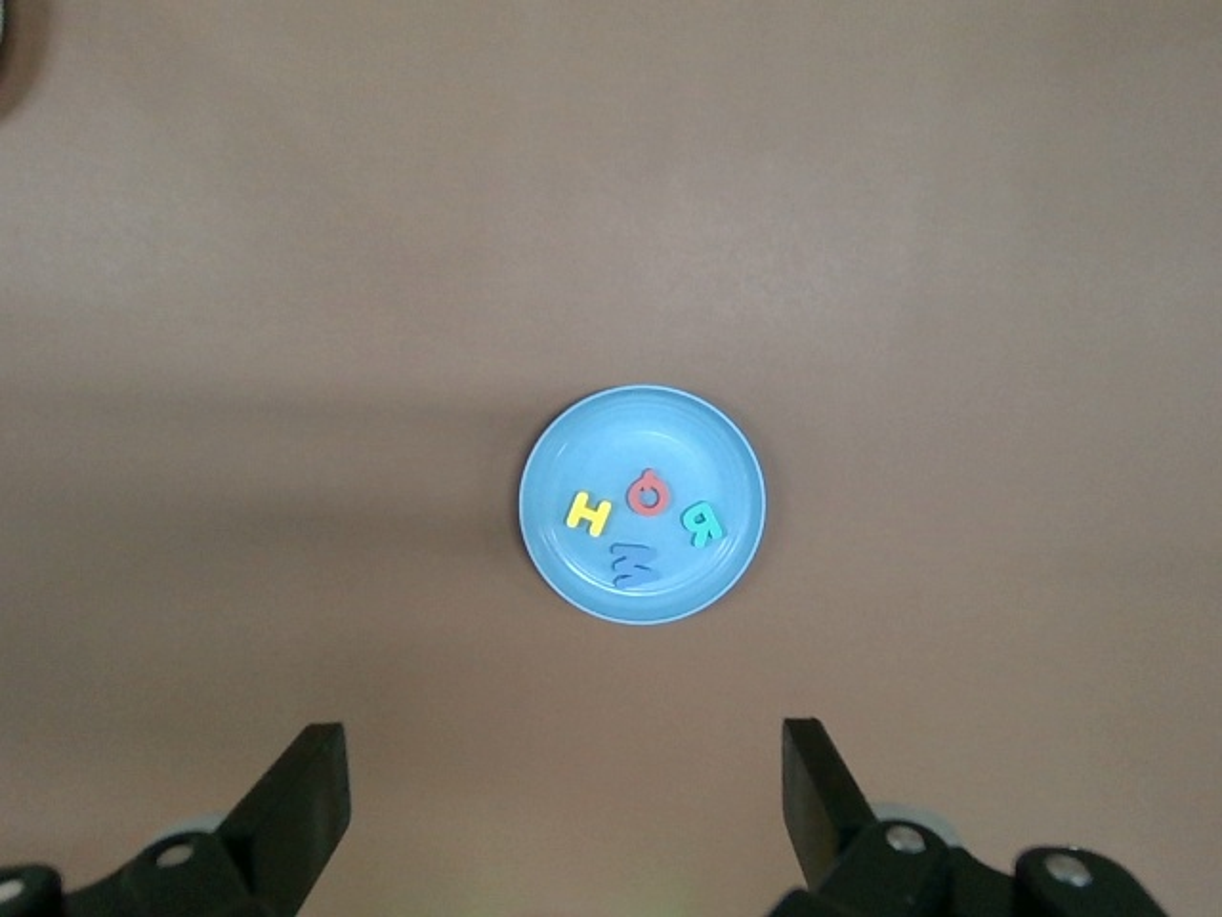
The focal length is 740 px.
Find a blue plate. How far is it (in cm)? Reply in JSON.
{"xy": [642, 501], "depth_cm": 60.7}
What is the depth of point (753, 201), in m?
0.57
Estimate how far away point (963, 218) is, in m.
0.57
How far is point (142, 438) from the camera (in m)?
0.60
